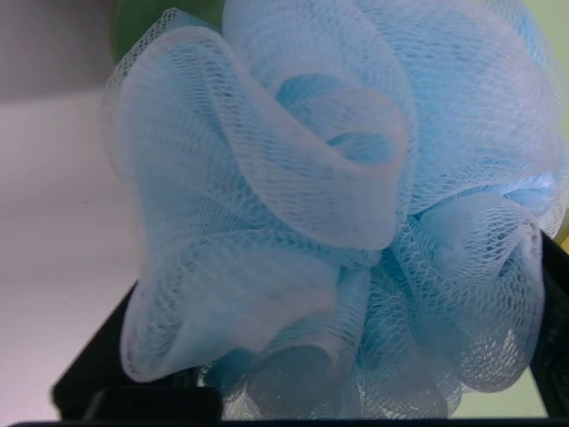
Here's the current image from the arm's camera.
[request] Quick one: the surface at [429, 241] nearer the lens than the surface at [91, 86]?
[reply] Yes
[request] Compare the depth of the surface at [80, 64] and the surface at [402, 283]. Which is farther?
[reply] surface at [80, 64]
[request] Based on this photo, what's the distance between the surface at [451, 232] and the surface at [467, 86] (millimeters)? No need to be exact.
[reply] 30
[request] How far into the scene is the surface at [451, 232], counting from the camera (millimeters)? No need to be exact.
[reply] 75
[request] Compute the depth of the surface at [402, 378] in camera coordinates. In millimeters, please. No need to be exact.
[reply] 80
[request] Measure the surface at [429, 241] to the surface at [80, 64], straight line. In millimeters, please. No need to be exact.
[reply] 158
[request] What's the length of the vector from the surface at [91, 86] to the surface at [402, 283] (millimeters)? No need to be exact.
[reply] 151
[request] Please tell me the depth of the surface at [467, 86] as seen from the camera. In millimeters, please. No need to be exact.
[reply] 75
